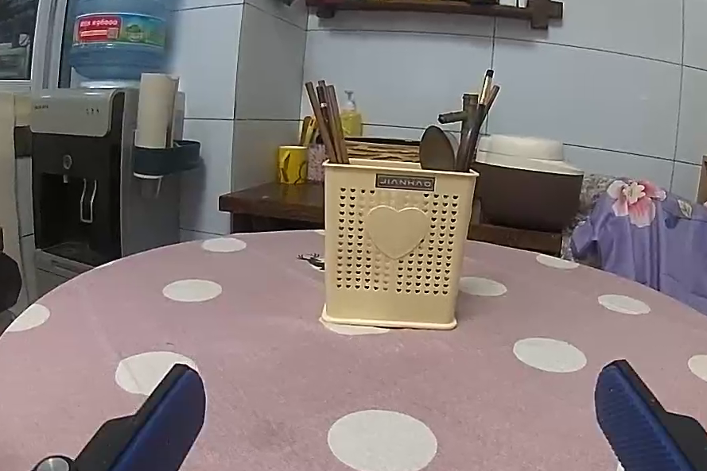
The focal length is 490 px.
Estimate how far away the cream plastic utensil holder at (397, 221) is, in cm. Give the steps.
True size ≈ 12.9 cm
Opposite edges: (325, 240), (463, 248)
Apparent size = √((463 - 325)² + (248 - 240)²) = 138 px
Depth = focal length · true size / apparent size = 490 · 12.9 / 138 = 45.8 cm
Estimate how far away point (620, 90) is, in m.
1.317
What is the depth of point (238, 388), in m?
0.336
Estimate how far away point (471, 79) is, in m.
1.402
